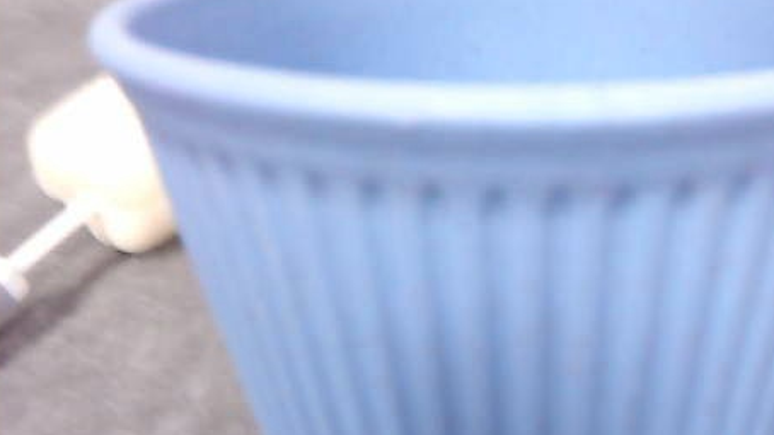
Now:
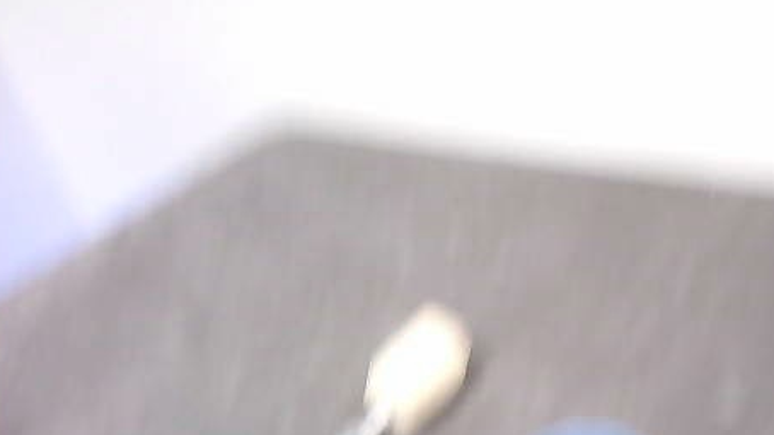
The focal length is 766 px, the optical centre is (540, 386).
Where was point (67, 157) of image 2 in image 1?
out of view
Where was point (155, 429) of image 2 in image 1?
out of view
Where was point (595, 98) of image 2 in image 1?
out of view
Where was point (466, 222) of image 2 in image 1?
out of view
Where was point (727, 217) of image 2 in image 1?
out of view
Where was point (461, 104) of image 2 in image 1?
out of view
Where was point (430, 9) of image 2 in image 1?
out of view
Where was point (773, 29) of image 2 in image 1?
out of view
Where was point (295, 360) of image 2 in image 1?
out of view
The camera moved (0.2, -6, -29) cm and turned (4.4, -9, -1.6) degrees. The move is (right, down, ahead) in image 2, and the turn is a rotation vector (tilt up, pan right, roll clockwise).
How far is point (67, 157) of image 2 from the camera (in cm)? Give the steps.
In image 1: out of view, so can't triangulate
Depth ≈ 133.4 cm
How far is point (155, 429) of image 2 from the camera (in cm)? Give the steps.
In image 1: out of view, so can't triangulate
Depth ≈ 62.9 cm
